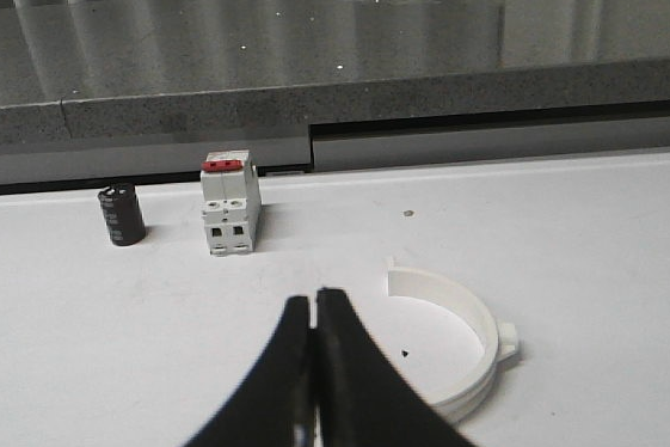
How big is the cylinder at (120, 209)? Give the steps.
Actual size: about 5.3 cm
Opposite edges: (114, 184), (130, 244)
Apparent size = sqrt((130 - 114)^2 + (244 - 184)^2) = 62 px
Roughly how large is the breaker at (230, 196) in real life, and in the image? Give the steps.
Actual size: about 8.3 cm
Opposite edges: (229, 151), (233, 252)
Apparent size = sqrt((233 - 229)^2 + (252 - 151)^2) = 101 px
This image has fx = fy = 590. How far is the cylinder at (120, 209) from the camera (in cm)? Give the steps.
Distance from the camera = focal length * actual size / apparent size = 590 * 5.3 / 62 = 50.4 cm
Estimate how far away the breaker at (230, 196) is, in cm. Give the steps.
Distance from the camera = focal length * actual size / apparent size = 590 * 8.3 / 101 = 48.5 cm
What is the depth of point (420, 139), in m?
0.579
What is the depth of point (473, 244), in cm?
46.0
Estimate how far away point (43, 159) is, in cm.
60.4
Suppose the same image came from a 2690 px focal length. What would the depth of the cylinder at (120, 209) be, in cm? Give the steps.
Distance from the camera = focal length * actual size / apparent size = 2690 * 5.3 / 62 = 230.0 cm
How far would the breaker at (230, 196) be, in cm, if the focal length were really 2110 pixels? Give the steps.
Distance from the camera = focal length * actual size / apparent size = 2110 * 8.3 / 101 = 173.4 cm
